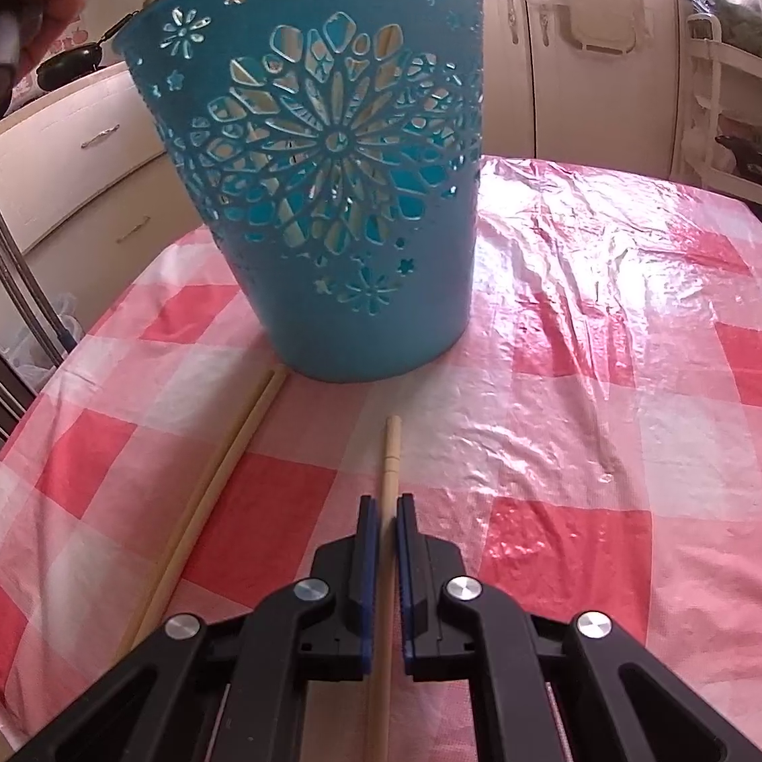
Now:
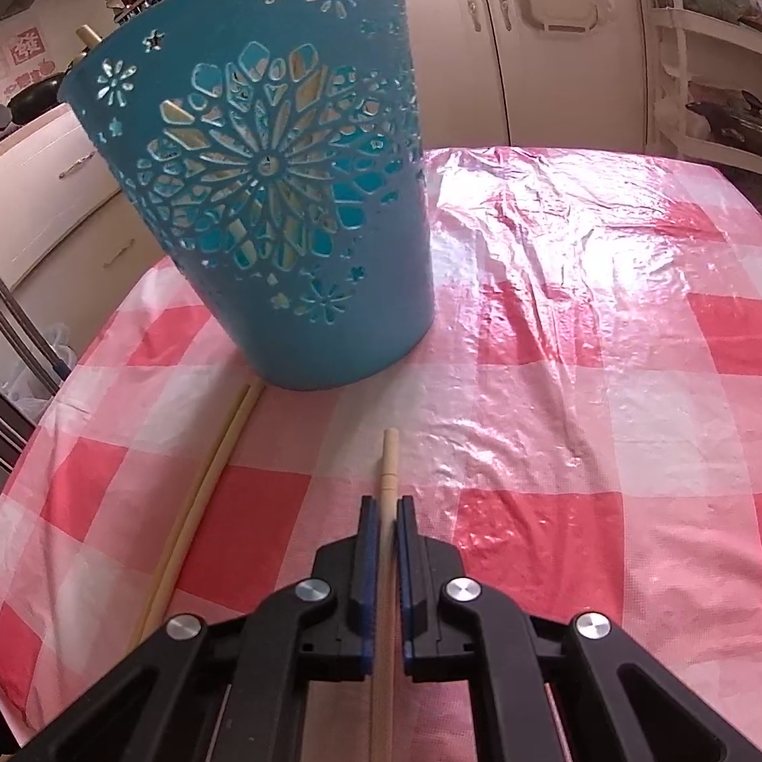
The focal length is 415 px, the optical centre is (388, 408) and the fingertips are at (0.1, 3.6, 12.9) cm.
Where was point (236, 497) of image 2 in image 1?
[254, 486]
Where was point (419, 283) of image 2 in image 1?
[461, 284]
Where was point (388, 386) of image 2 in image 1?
[420, 385]
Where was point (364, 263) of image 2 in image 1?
[415, 256]
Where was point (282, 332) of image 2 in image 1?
[318, 319]
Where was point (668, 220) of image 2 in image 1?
[698, 249]
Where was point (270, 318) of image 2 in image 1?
[309, 302]
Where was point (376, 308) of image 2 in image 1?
[417, 305]
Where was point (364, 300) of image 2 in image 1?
[408, 294]
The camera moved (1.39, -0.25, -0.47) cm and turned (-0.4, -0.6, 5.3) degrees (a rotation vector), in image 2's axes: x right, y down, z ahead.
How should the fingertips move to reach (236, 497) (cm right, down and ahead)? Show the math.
Match in image 1: (254, 486)
Lens distortion: too large to triangulate
Depth: about 15.2 cm
Right of the camera: about -5.9 cm
Down from the camera: about 3.5 cm
From the fingertips = (right, down, depth) - fingertips = (-5.9, 3.5, 15.2) - (0.1, 3.6, 12.9) = (-6.0, -0.1, 2.3) cm
Would closing now pinch that exact spot? no
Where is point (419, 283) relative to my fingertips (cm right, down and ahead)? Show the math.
Match in image 1: (461, 284)
Lens distortion: small
Corrected for the turn = (461, 284) rotated by (0.4, 0.6, -5.3) degrees = (454, 274)
Parallax in x = 454 - 419 = 35 px
Pixels from centre = 454 - 388 = 66 px
Depth = (focal length * move right - pixels from centre * move ahead) / parallax = (415 * 1.39 - 66 * (-0.47)) / 35 = (576.85 - (-31.02)) / 35 = 607.87 / 35 = 17.4 cm
Right of the camera: about 1.4 cm
Down from the camera: about -5.5 cm
From the fingertips = (right, down, depth) - fingertips = (1.4, -5.5, 17.4) - (0.1, 3.6, 12.9) = (1.3, -9.1, 4.5) cm
Would closing now pinch that exact spot? no
